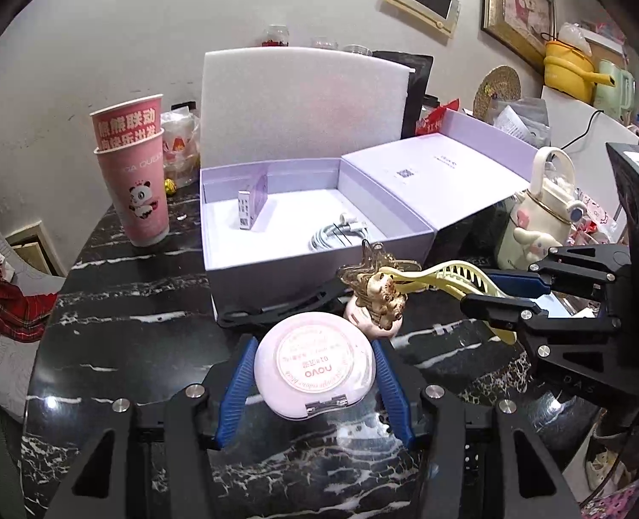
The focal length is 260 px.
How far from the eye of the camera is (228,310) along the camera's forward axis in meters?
0.21

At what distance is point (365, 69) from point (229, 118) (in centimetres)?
23.3

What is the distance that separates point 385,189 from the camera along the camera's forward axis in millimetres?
314

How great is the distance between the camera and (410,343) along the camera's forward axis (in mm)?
210

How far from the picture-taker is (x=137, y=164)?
0.21 meters

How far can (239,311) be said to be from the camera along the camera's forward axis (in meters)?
0.19

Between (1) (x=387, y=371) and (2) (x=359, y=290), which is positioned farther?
(2) (x=359, y=290)

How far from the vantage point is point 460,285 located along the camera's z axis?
14.5 centimetres

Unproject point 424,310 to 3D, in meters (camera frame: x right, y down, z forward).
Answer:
(0.105, 0.050, 0.242)

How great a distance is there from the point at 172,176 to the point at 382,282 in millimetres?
405

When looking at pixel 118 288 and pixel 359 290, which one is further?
pixel 118 288

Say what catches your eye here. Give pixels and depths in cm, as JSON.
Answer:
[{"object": "open lilac box", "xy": [313, 258], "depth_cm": 20.5}, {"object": "marble bench", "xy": [122, 347], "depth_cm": 16.7}, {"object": "round pink compact", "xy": [316, 371], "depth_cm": 10.4}]

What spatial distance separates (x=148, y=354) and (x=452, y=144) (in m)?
0.52

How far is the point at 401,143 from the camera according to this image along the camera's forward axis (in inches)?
15.84

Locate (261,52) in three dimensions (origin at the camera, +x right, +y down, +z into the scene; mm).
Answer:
(-86, -324, 303)

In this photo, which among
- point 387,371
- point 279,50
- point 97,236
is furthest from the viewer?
point 279,50

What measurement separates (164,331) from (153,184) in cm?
16.0

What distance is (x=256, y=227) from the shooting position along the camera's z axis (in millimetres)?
315
